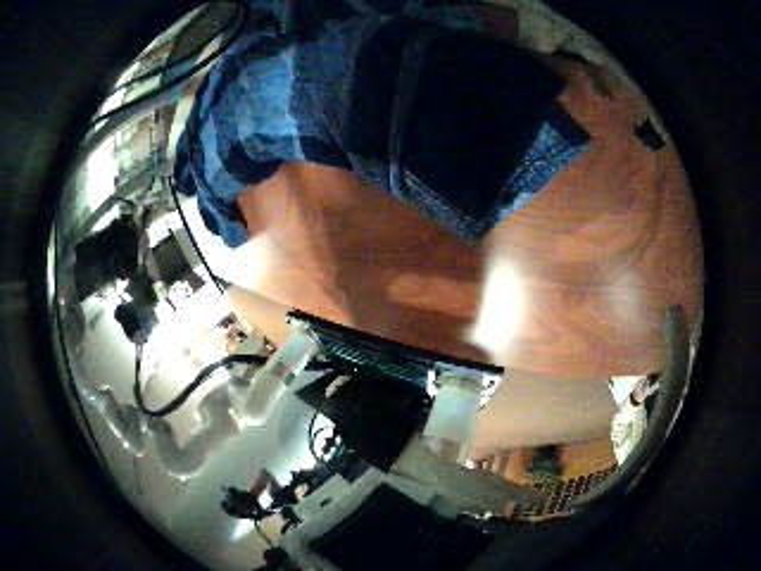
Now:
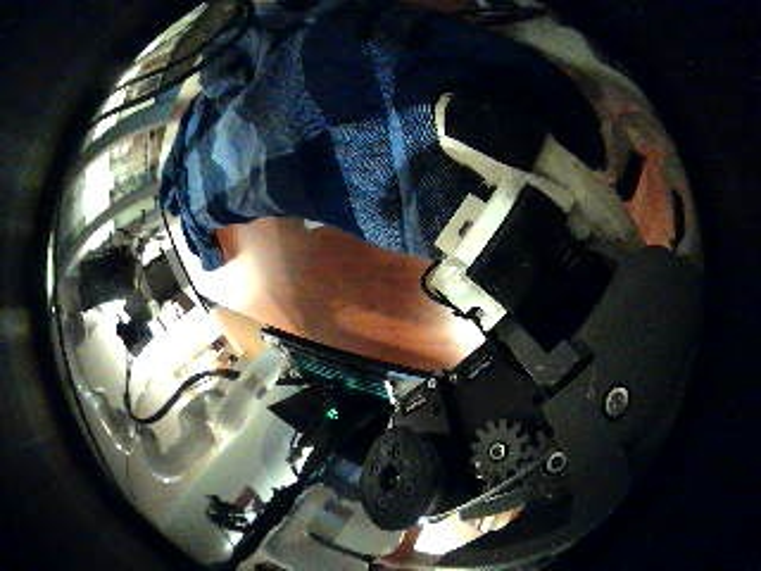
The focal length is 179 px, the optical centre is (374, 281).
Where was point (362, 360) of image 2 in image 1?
[404, 348]
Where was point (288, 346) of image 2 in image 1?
[319, 331]
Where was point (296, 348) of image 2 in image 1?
[328, 334]
